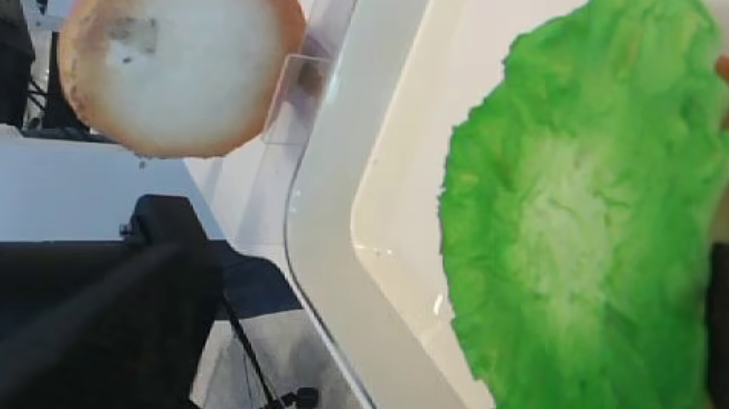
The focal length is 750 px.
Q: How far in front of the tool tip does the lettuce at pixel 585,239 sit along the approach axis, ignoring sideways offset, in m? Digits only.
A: 0.008
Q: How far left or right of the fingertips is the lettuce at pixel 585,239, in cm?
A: right by 2.4
